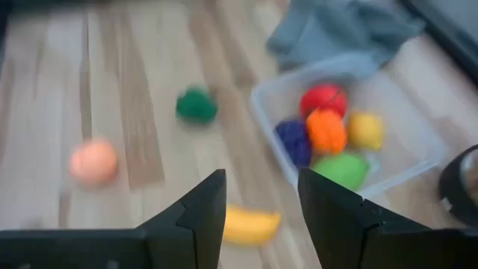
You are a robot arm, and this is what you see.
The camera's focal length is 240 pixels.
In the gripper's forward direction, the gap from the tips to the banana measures 11.5 cm.
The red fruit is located 23.4 cm from the end effector's fingertips.
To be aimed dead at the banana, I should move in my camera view down.
